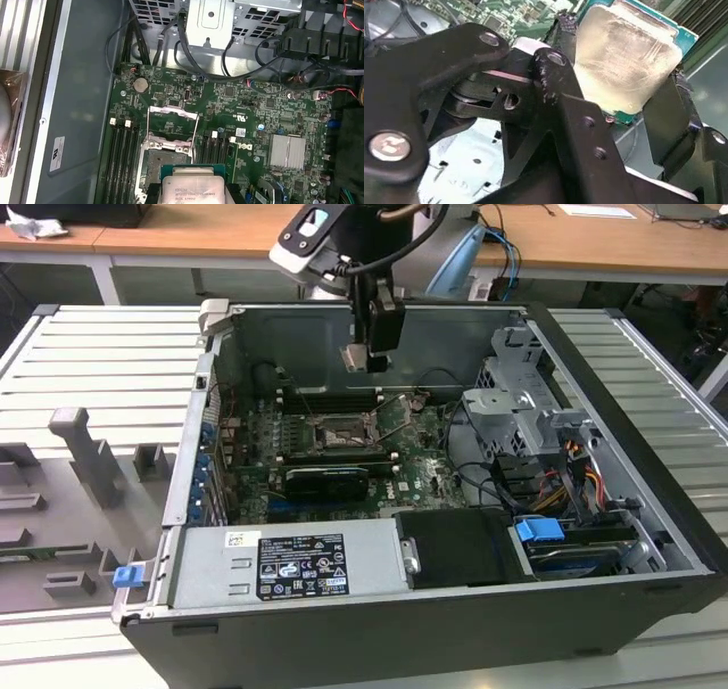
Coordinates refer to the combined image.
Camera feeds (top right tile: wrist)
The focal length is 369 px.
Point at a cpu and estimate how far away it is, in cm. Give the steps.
Position in the image: (624, 64)
Endpoints: (576, 30), (662, 81)
Span in pixels = √((662 − 576)² + (81 − 30)²) = 100 px
Actual span ≈ 4.1 cm
Distance from the camera = focal length × actual span / span in pixels = 369 × 4.1 / 100 = 15.1 cm
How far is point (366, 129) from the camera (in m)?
0.060
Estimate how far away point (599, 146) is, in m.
0.080
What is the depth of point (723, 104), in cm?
27.3
